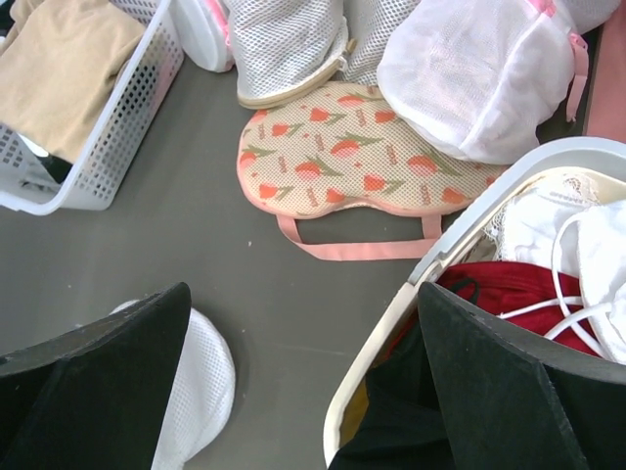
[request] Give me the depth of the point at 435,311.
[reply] The camera is 0.130 meters from the point at 435,311.
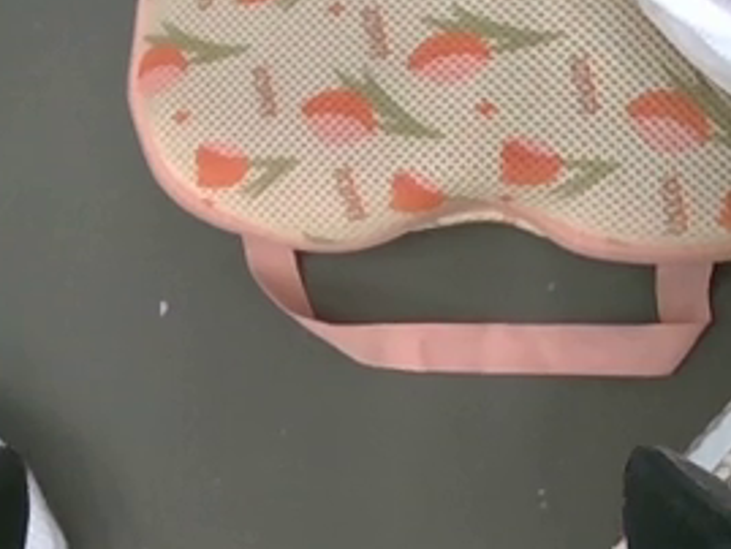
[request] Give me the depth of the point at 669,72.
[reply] The camera is 0.393 meters from the point at 669,72.
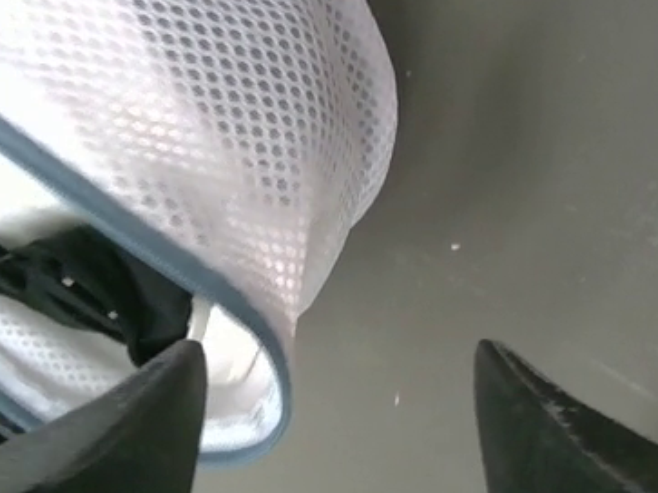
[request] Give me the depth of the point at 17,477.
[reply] The camera is 0.079 meters from the point at 17,477.
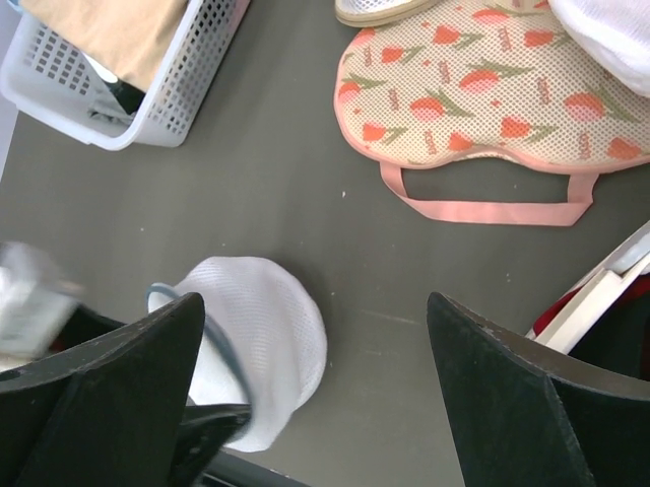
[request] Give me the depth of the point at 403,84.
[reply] The camera is 0.369 meters from the point at 403,84.
